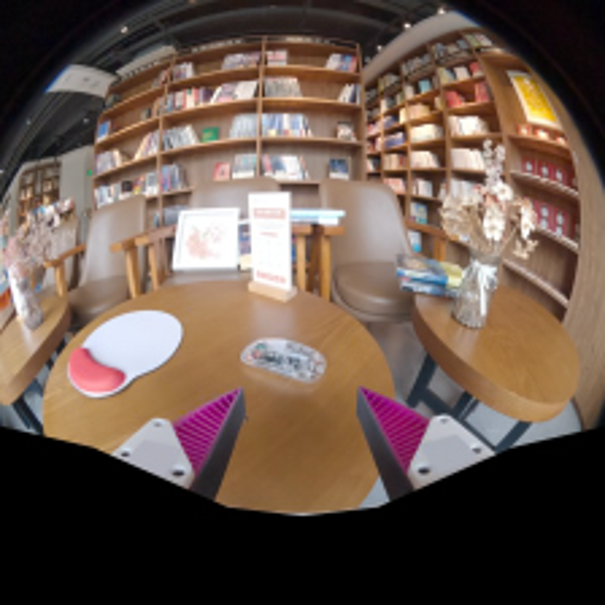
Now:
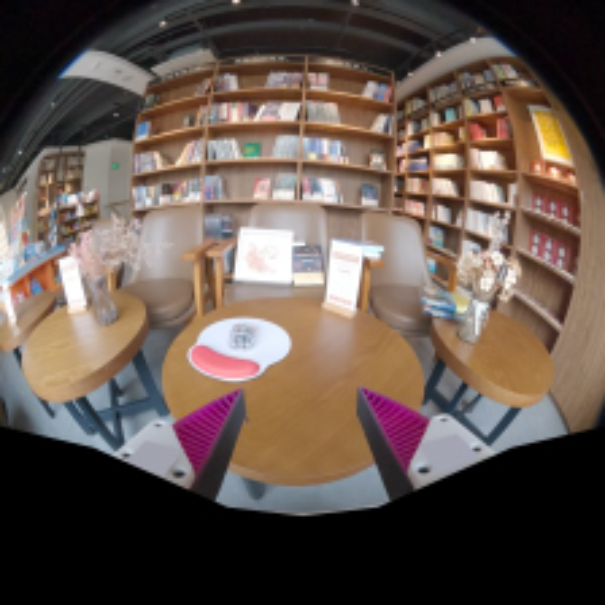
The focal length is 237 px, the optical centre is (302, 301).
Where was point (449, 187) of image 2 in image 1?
[429, 159]
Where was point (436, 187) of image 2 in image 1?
[414, 161]
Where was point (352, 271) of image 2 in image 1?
[279, 232]
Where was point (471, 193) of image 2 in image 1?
[453, 161]
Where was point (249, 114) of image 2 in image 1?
[205, 98]
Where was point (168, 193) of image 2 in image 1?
[128, 189]
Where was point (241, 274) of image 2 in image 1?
[182, 262]
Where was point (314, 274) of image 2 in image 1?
hidden
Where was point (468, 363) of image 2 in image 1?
[473, 360]
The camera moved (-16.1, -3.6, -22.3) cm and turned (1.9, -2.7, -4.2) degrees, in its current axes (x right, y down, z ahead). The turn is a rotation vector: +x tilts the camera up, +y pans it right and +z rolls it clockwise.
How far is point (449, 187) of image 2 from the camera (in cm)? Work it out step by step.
Same point in image 1: (429, 159)
Lens distortion: too large to triangulate
Depth ≈ 230.4 cm
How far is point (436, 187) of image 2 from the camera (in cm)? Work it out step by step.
Same point in image 1: (414, 161)
Lens distortion: too large to triangulate
Depth ≈ 257.4 cm
